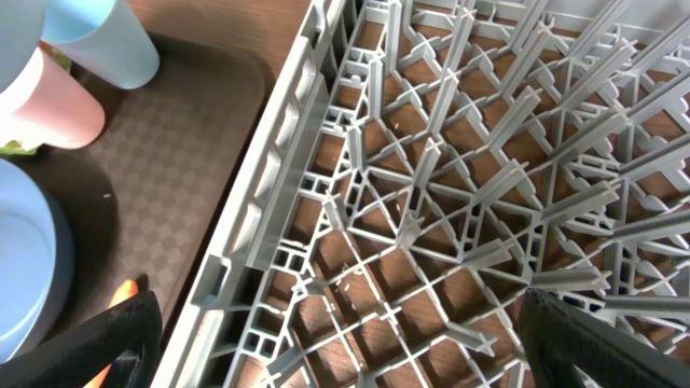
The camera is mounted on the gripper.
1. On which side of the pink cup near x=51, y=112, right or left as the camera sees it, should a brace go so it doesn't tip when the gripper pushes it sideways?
left
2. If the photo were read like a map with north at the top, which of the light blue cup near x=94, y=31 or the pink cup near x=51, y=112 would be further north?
the light blue cup
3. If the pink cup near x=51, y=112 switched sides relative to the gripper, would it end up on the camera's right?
yes
